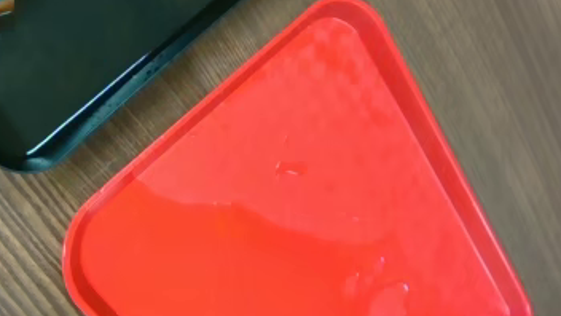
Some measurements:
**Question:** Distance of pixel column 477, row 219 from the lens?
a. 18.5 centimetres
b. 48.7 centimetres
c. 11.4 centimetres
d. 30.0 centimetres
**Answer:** b

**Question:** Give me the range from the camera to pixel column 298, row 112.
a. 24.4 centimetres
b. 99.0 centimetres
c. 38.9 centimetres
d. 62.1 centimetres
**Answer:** c

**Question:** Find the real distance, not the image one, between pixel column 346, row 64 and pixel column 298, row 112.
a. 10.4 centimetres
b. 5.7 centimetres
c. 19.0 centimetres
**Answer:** b

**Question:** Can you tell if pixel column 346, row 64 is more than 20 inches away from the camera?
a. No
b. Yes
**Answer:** a

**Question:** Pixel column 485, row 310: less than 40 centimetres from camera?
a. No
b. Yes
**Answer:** a

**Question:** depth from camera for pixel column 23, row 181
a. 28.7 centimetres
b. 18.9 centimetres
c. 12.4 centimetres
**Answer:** a

